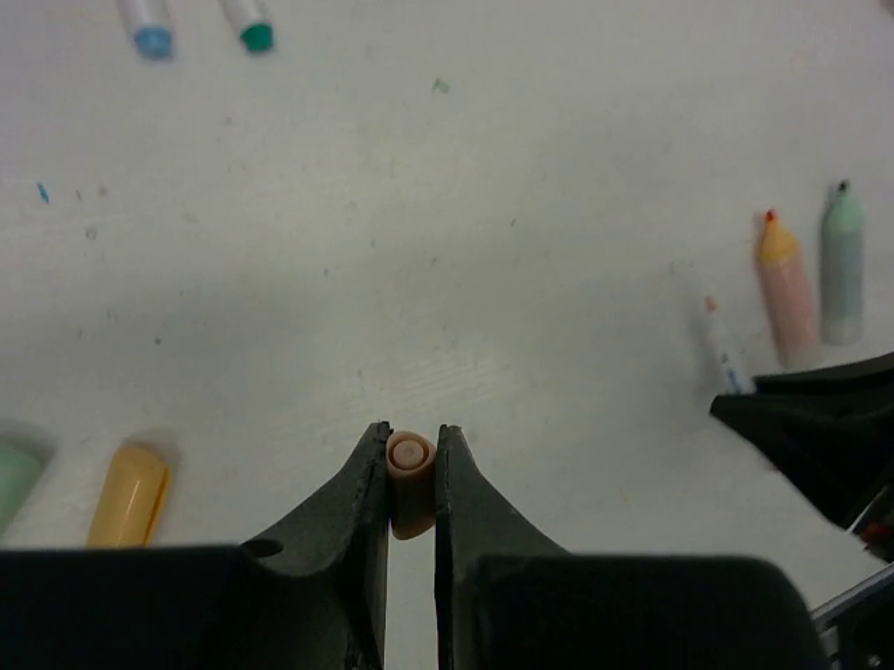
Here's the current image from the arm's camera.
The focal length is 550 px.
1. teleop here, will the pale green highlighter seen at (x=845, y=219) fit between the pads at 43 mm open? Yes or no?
yes
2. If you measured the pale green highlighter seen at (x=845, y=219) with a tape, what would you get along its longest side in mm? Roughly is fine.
Roughly 103 mm.
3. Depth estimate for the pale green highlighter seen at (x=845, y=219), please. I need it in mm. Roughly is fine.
Depth: 333 mm.
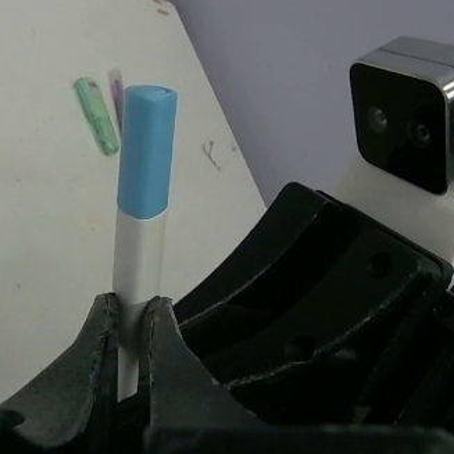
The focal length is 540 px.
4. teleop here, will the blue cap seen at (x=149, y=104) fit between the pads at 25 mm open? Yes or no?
yes
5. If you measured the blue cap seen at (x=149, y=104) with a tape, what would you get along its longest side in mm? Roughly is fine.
Roughly 30 mm.
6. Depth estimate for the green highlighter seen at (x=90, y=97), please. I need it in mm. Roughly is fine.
Depth: 559 mm.
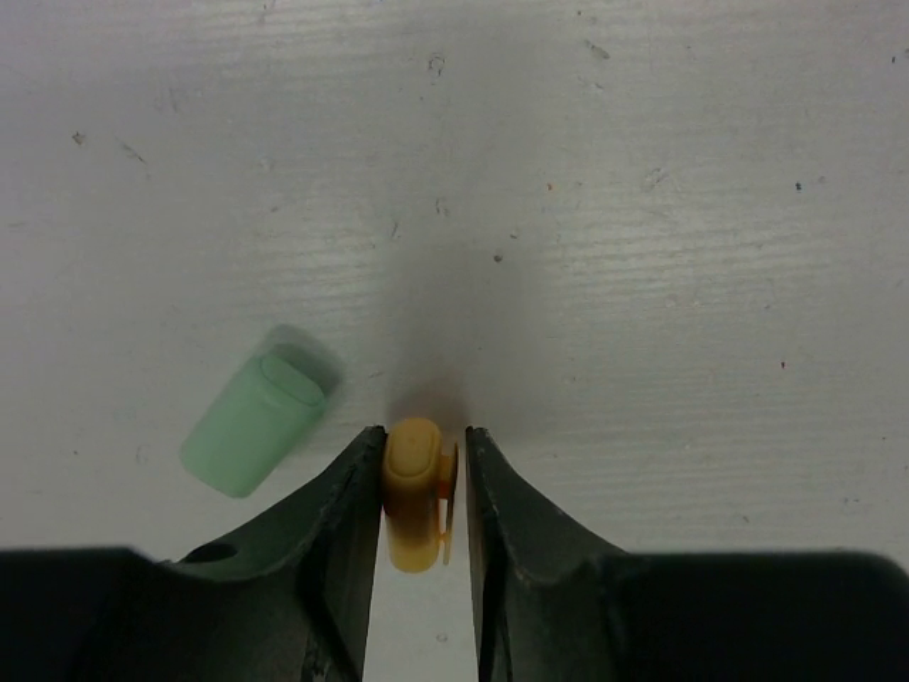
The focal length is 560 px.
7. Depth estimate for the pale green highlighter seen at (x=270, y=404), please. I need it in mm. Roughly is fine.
Depth: 139 mm.
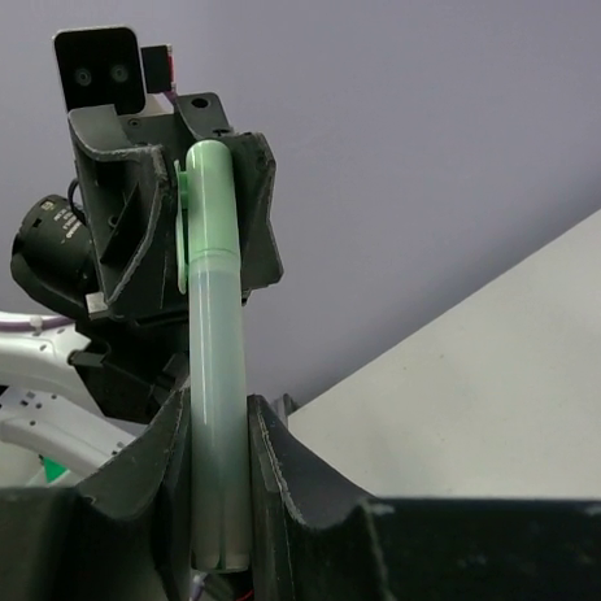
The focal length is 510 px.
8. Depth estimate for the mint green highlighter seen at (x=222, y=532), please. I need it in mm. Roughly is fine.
Depth: 107 mm.
